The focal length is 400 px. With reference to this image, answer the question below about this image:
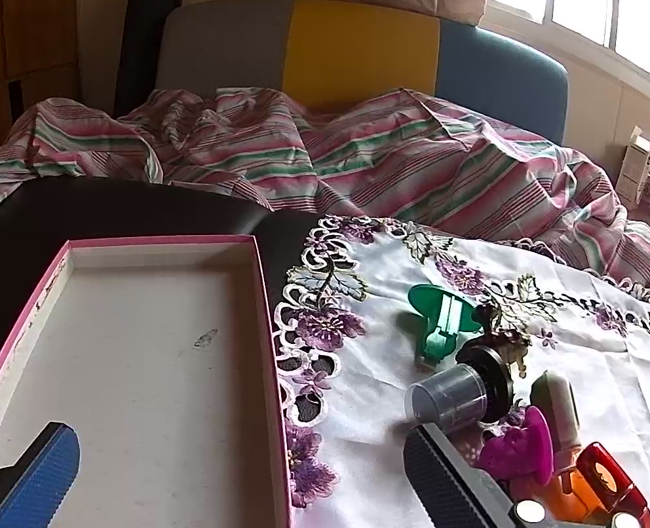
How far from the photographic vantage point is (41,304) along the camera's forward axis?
0.273m

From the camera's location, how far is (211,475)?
0.199 meters

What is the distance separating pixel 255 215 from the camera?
0.510m

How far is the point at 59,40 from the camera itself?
1.066 metres

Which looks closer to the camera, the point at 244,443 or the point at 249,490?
the point at 249,490

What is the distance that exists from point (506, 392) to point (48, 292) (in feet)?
1.230

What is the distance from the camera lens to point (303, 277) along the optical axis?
39.3 cm

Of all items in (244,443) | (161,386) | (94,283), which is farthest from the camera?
(94,283)

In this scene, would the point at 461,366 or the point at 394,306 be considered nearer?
the point at 461,366

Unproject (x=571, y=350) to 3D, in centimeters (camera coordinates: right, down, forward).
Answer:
(27.5, 8.3, 37.6)

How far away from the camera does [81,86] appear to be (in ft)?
4.118

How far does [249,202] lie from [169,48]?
75.6 centimetres

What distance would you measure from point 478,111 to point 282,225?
704 mm

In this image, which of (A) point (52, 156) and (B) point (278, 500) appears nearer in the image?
(B) point (278, 500)

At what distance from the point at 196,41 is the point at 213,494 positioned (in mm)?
1107

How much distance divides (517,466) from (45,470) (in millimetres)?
265

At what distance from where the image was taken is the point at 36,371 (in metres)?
0.231

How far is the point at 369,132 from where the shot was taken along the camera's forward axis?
2.483ft

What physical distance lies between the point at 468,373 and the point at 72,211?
50.5 cm

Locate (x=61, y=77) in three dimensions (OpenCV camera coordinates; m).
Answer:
(-0.909, -0.724, 1.130)

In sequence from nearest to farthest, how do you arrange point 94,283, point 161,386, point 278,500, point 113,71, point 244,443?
point 278,500
point 244,443
point 161,386
point 94,283
point 113,71

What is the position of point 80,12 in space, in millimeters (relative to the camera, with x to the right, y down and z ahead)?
(-851, -1006, 1111)

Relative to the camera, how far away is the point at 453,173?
0.670m
